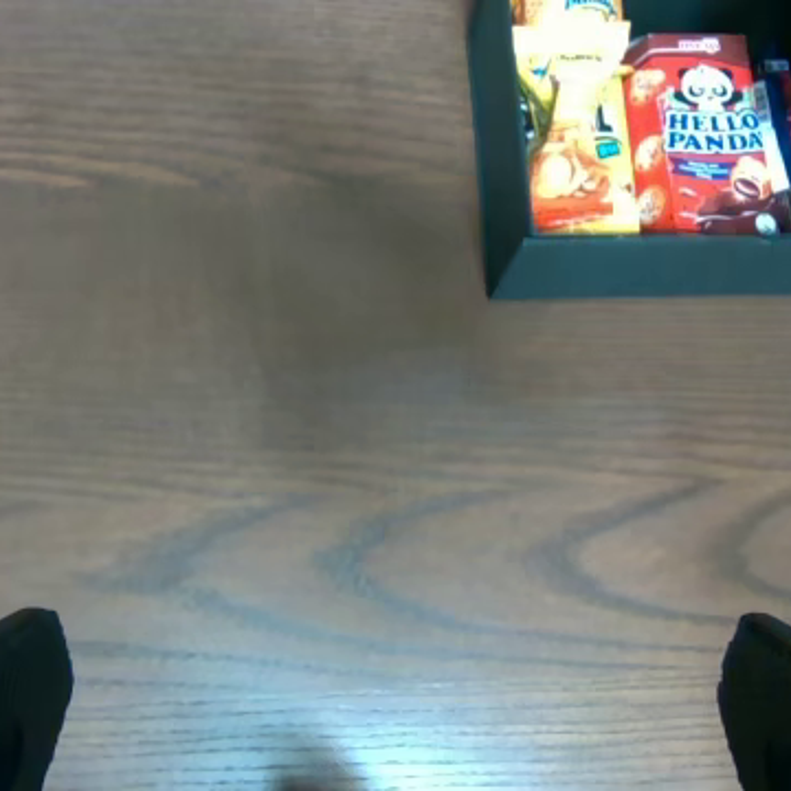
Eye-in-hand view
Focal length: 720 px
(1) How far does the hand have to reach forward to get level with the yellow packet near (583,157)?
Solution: About 32.4 centimeters, forward only.
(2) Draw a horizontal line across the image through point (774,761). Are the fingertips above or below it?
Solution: The fingertips appear above point (774,761) in the image.
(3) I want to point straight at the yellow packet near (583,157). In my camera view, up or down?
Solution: Up, as the camera sees it.
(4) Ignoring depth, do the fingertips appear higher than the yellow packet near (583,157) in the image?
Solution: No.
